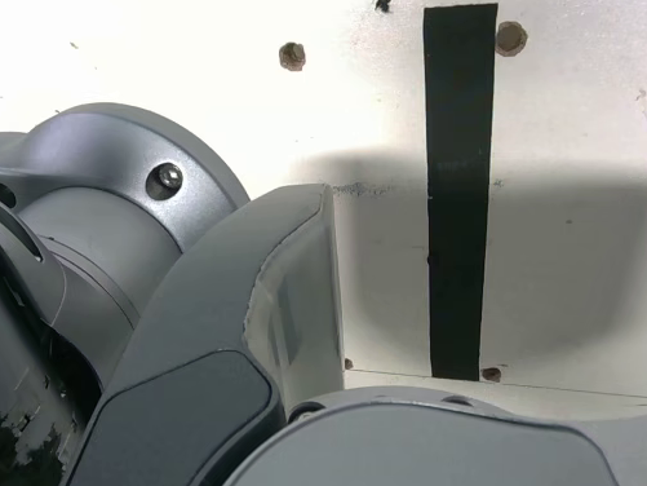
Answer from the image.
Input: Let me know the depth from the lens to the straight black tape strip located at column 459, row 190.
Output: Looks like 7 inches.
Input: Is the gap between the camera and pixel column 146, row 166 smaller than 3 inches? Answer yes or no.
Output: no
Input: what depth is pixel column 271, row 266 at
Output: It's about 4 inches away.
